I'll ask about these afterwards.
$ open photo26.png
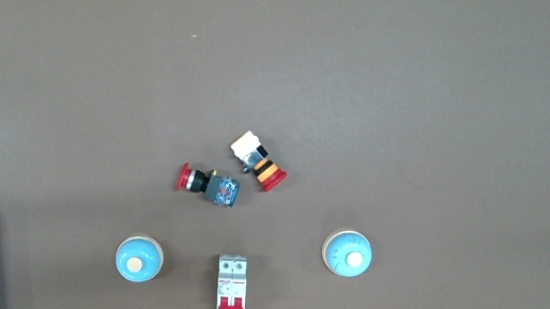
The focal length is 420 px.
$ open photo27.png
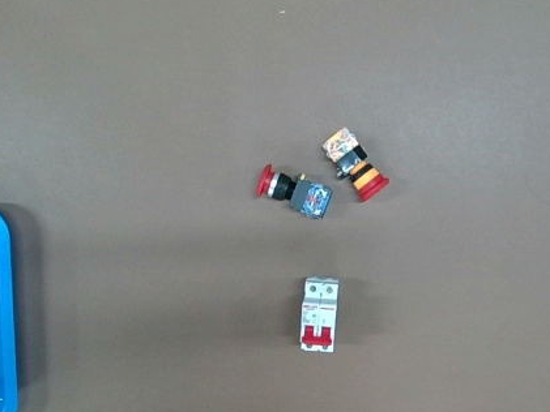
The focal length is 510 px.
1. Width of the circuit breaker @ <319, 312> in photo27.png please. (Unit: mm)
37 millimetres
